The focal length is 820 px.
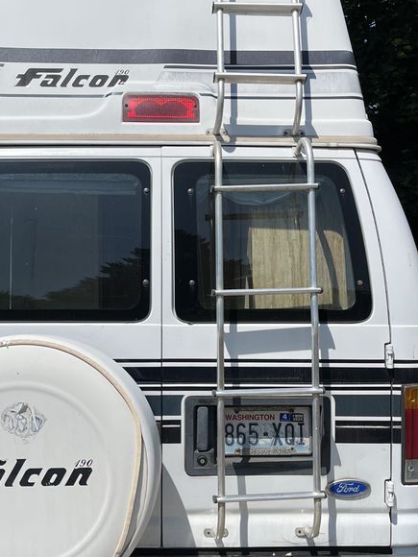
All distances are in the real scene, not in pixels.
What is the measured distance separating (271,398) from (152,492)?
0.60m

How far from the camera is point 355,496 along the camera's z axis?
3.22m

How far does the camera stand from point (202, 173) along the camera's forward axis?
3281 millimetres

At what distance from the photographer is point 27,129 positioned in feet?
10.8

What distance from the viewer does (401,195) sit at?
7.21 m

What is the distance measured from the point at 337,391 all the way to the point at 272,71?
133cm

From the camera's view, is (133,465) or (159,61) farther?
(159,61)

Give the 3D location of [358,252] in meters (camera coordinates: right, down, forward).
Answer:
(0.59, -0.11, 3.27)

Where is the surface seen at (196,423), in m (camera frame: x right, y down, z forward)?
(-0.05, 0.56, 3.19)

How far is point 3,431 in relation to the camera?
2.80 metres

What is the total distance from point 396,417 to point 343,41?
157 centimetres

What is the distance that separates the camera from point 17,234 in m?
3.23

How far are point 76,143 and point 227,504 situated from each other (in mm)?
1527

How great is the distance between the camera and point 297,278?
332cm

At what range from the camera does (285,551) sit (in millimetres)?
3198

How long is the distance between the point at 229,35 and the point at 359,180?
812mm

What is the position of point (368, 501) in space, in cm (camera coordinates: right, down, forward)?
(61, 85, 322)

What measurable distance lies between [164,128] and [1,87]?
2.28ft

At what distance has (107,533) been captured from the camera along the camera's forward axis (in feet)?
9.22

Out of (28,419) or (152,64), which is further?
(152,64)

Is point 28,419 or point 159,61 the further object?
point 159,61
